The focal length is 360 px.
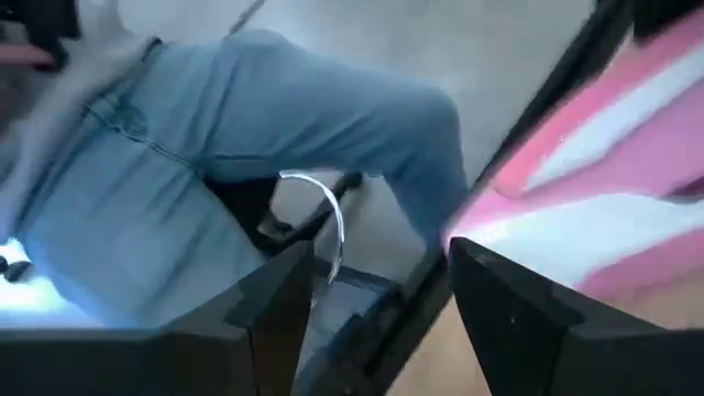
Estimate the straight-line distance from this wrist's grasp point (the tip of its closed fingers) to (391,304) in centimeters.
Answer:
5.0

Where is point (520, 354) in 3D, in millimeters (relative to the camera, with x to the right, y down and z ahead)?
(33, 31, 70)

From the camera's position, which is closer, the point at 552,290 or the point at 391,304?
the point at 552,290

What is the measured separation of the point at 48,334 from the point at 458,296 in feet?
0.288

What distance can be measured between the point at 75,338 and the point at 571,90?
7.37 inches

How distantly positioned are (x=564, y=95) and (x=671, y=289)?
0.289 feet

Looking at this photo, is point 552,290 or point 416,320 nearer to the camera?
point 552,290

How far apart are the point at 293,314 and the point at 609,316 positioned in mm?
62

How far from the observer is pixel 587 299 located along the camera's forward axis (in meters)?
0.070

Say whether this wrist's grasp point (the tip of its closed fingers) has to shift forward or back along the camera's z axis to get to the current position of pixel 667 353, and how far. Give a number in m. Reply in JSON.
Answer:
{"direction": "back", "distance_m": 0.067}

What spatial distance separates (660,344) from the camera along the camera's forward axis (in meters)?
0.043

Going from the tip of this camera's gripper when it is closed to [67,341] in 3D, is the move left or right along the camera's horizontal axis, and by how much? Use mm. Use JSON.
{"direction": "left", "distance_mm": 37}

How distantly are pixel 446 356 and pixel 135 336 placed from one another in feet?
0.411

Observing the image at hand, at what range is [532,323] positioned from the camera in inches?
2.61

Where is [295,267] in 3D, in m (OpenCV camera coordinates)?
(-0.013, 0.016, 0.083)

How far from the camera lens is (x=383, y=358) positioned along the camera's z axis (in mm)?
145

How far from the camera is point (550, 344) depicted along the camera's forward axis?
0.202ft

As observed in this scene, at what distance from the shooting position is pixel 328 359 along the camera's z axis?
0.375 feet

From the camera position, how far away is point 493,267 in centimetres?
8.5

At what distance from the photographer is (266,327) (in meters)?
0.063

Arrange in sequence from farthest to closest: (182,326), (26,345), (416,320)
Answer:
(416,320) → (182,326) → (26,345)

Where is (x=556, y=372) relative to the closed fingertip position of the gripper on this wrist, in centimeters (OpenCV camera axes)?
(2.4, 1.1, -4.9)

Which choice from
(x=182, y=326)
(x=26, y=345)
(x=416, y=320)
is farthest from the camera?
(x=416, y=320)

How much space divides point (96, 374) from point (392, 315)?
12.8 cm

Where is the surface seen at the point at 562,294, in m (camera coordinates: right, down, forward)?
(0.043, 0.020, 0.072)

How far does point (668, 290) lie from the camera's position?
0.385ft
